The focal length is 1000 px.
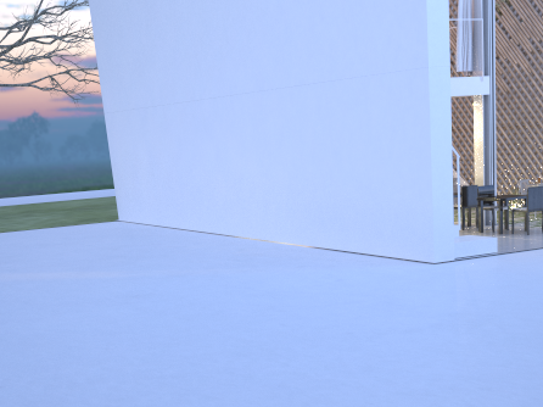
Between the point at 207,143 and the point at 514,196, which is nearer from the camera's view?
the point at 514,196

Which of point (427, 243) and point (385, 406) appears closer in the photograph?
point (385, 406)

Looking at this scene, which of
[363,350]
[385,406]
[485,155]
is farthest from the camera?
[485,155]

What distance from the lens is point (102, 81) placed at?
47.4ft

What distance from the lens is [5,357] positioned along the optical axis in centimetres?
540

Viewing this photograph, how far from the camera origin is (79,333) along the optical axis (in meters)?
5.97

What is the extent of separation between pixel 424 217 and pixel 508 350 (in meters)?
3.33

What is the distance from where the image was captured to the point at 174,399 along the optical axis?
4206mm

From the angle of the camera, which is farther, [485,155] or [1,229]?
[1,229]

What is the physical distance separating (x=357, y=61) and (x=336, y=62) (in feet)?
1.08

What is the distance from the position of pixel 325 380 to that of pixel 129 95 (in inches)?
381

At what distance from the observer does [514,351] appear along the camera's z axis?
15.1 feet

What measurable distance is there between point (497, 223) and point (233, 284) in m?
3.99

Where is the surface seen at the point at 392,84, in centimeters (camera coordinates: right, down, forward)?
(93, -85, 820)

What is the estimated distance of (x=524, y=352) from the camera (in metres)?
4.57

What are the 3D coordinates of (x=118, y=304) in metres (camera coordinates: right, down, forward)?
(-1.04, 0.68, 6.99)

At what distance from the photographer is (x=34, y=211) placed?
18308mm

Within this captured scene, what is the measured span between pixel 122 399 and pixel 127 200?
397 inches

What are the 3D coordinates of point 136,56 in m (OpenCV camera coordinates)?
(-1.57, -1.61, 13.17)

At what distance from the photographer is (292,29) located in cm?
957

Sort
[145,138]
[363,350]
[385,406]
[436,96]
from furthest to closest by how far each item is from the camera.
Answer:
[145,138], [436,96], [363,350], [385,406]

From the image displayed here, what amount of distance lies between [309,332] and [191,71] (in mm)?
6627

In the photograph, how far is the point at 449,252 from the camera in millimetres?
7904
